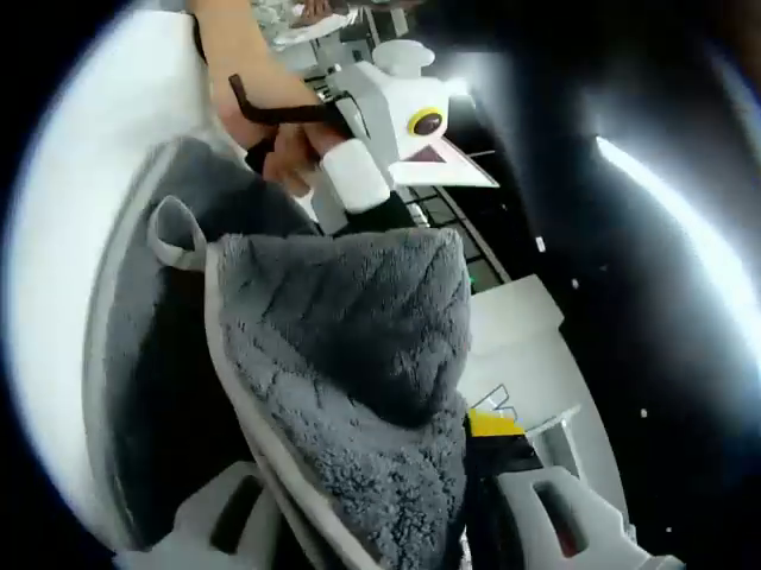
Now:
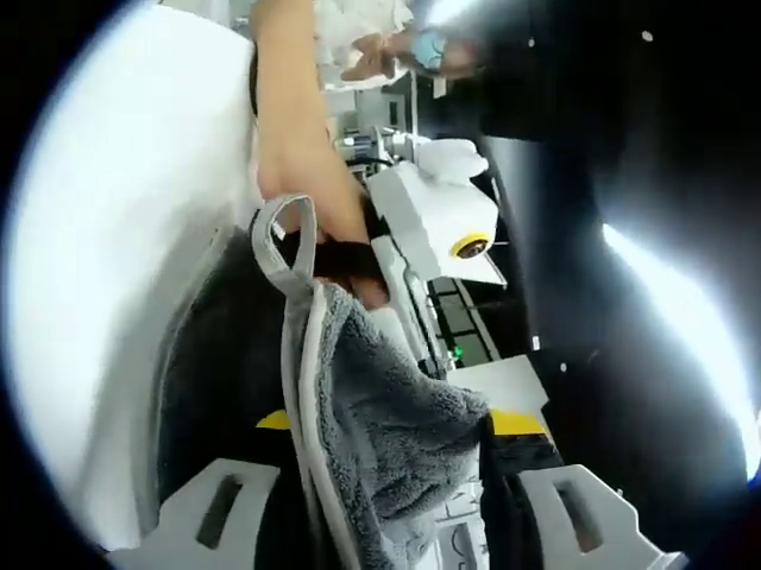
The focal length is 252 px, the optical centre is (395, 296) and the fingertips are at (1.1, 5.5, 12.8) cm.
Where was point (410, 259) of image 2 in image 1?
[369, 128]
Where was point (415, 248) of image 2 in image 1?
[374, 115]
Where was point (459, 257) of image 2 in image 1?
[417, 133]
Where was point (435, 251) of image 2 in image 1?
[394, 126]
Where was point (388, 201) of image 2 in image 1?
[347, 75]
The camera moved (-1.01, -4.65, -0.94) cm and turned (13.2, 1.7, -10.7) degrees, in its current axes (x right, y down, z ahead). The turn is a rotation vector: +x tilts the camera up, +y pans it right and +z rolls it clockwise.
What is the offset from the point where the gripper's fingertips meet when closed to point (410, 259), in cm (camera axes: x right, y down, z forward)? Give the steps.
Same point in image 1: (369, 128)
Lens distortion: too large to triangulate
Estimated depth ≈ 15.2 cm
Right of the camera = (x - centre x) · depth / focal length = (410 - 395) · 15.2 / 252 = 0.9 cm
Down from the camera = (y - centre y) · depth / focal length = (259 - 296) · 15.2 / 252 = -2.2 cm
Offset = (right, down, depth) - fingertips = (0.9, -2.2, 15.2) - (1.1, 5.5, 12.8) = (-0.2, -7.7, 2.4) cm
Between the fingers? no
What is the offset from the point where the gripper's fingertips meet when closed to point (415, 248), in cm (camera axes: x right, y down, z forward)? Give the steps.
Same point in image 1: (374, 115)
Lens distortion: too large to triangulate
Estimated depth ≈ 14.5 cm
Right of the camera = (x - centre x) · depth / focal length = (415 - 395) · 14.5 / 252 = 1.2 cm
Down from the camera = (y - centre y) · depth / focal length = (248 - 296) · 14.5 / 252 = -2.8 cm
Offset = (right, down, depth) - fingertips = (1.2, -2.8, 14.5) - (1.1, 5.5, 12.8) = (0.1, -8.3, 1.7) cm
Between the fingers? no
